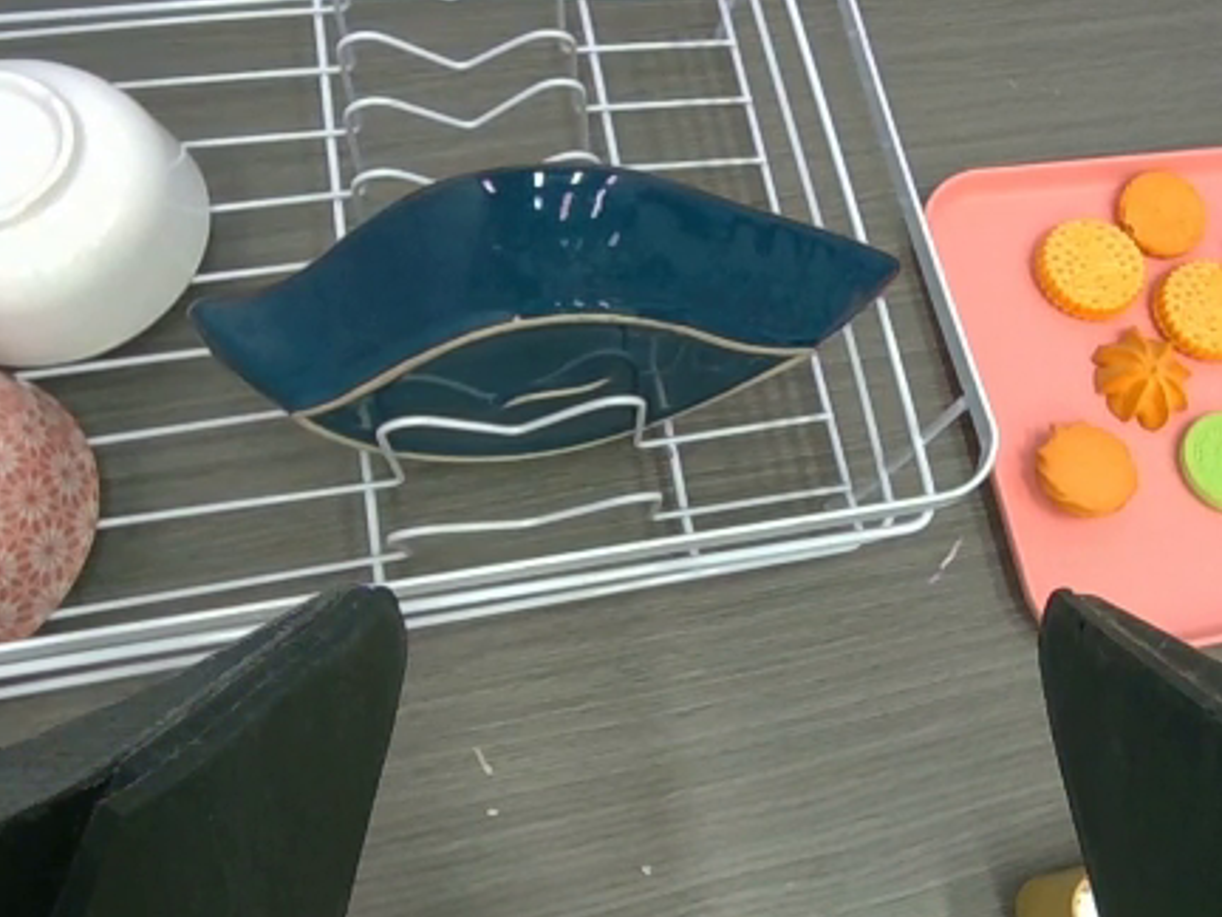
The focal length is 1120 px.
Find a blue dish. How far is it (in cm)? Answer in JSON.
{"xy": [544, 304], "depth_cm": 29.9}
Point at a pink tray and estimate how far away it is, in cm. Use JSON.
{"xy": [1214, 578], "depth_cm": 44.1}
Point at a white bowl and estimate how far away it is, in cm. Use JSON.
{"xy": [35, 219], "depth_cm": 35.3}
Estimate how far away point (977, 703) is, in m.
0.411
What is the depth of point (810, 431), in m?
0.440
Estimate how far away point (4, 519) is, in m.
0.334
